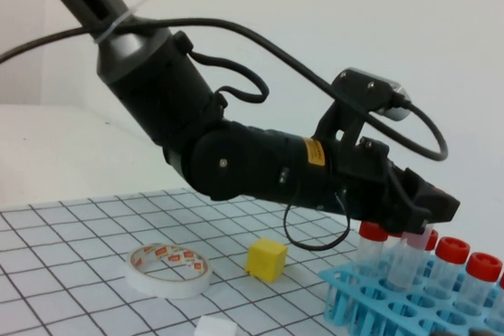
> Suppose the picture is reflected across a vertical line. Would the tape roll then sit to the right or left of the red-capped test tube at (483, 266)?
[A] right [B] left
A
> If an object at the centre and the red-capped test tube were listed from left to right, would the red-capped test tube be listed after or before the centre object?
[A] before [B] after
B
